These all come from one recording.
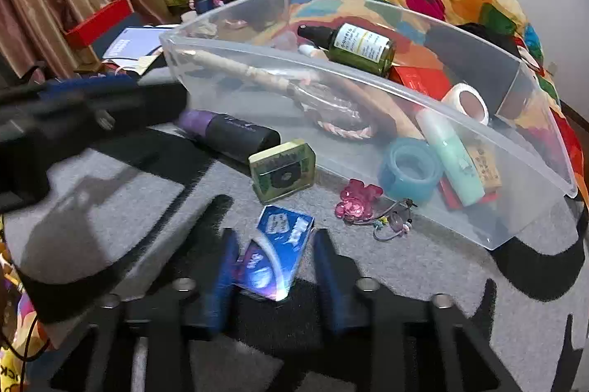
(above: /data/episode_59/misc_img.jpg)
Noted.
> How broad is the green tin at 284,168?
1.5 inches.
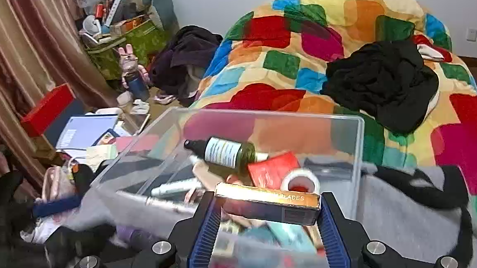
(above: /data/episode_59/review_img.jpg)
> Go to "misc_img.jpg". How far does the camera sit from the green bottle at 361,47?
7.2 inches.
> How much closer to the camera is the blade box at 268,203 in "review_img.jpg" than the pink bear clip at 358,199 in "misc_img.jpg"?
1.1 inches.
